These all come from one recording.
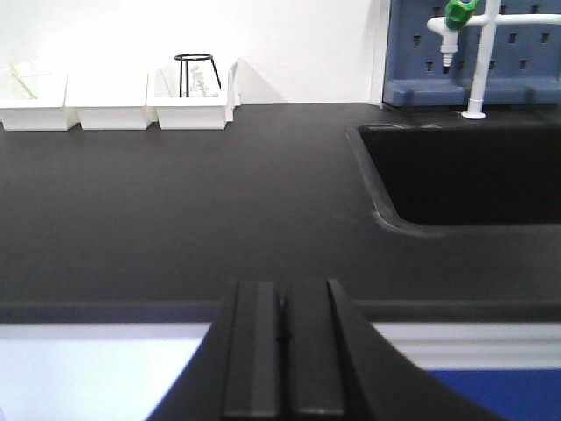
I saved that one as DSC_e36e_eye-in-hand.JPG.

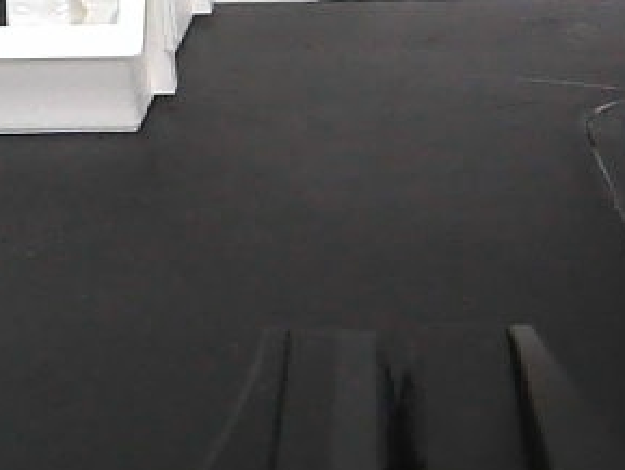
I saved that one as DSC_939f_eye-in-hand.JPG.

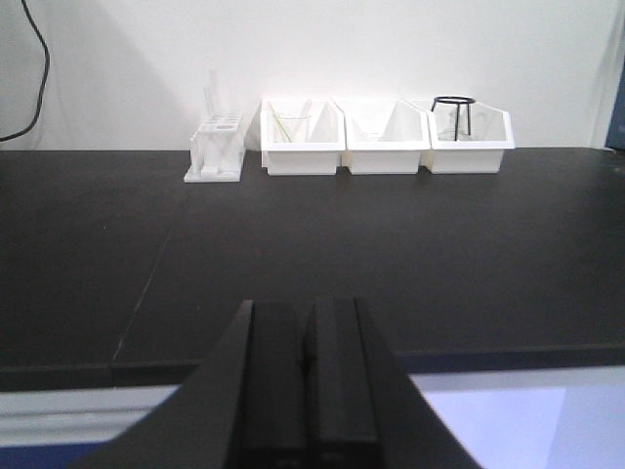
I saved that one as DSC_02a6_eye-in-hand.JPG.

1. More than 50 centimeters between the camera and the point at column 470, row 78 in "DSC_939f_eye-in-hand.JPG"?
Yep
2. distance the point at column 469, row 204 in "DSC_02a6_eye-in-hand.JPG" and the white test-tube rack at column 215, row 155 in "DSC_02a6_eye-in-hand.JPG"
About 44.8 centimeters
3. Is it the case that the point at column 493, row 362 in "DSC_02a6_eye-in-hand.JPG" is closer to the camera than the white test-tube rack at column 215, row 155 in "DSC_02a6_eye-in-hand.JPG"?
Yep
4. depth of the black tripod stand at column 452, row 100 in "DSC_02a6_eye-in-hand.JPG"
About 97.8 centimeters
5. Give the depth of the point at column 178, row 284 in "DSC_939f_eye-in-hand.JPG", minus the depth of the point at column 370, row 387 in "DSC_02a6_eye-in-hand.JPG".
37.5 centimeters
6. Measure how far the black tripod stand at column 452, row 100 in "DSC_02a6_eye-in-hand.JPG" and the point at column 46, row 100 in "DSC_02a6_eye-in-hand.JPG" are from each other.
About 84.6 centimeters
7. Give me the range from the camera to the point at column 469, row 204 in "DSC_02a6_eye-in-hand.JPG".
About 76.8 centimeters
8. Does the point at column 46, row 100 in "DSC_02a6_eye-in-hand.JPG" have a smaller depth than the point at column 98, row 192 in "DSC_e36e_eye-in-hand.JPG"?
Nope
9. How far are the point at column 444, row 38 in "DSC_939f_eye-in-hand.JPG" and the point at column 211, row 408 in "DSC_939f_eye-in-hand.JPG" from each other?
About 37.0 centimeters
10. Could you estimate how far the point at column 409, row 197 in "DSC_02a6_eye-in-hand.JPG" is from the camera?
About 79.1 centimeters
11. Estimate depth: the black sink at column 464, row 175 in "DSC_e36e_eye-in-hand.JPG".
About 89.4 centimeters
